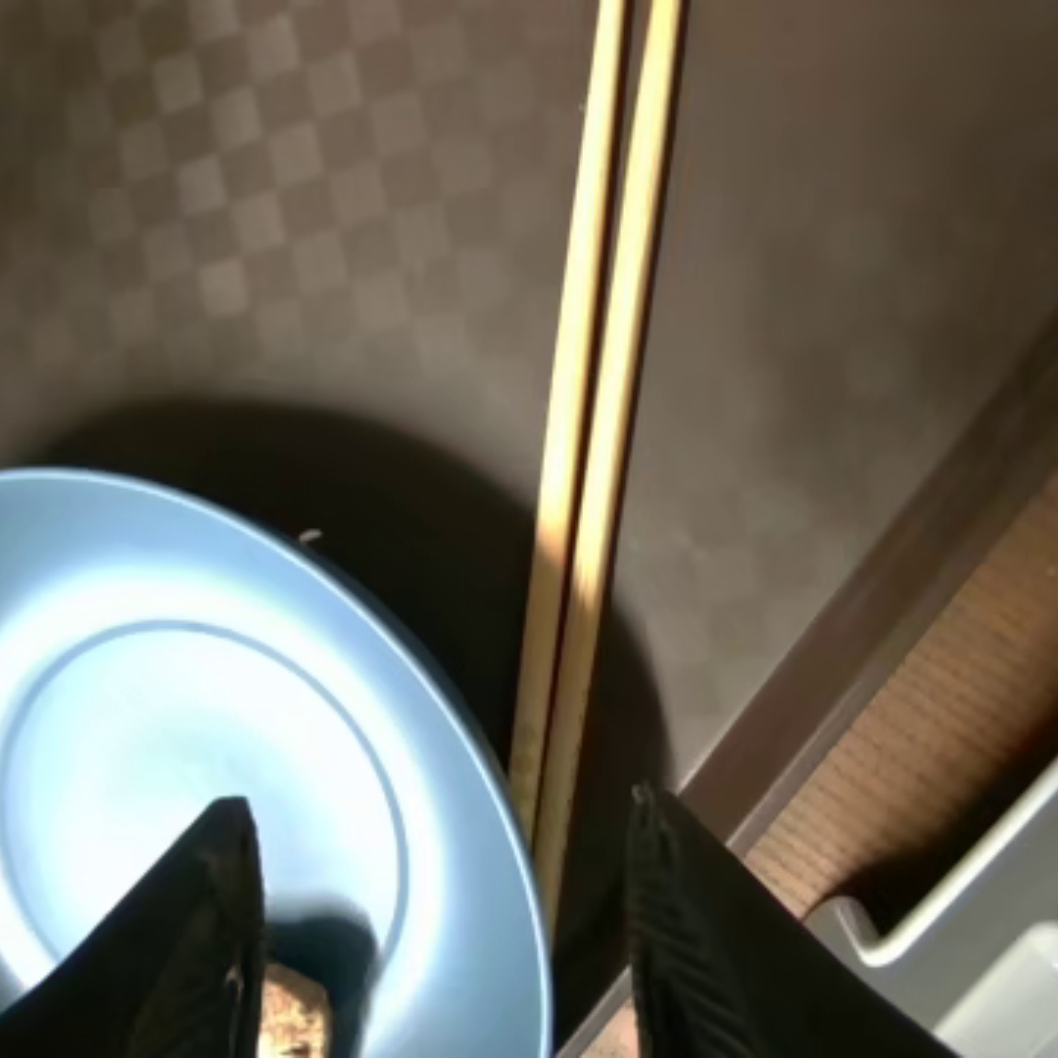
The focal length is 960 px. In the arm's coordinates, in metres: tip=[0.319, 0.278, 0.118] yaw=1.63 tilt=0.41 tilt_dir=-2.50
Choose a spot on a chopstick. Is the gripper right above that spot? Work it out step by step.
Chopstick: pixel (592, 556)
Going straight down, the gripper lands at: (586, 634)
Offset right in the image ~ 0.001 m
Offset up in the image ~ 0.017 m
Image right, in the arm's axes = (cos(yaw), sin(yaw)) = (cos(1.63), sin(1.63)) = (-0.059, 0.998)
Image up, in the arm's axes = (-sin(yaw), cos(yaw)) = (-0.998, -0.059)
Move = offset right * image right + offset up * image up = 0.001 * (-0.059, 0.998) + 0.017 * (-0.998, -0.059) = (-0.017, 0.000) m
Target = tip + move = (0.319, 0.278) + (-0.017, 0.000) = (0.302, 0.278) m
Length of the move = sqrt((-0.017)**2 + 0.000**2) = 0.017 m
Lined up (within 0.02 m)? 0.017 < 0.02, so yes
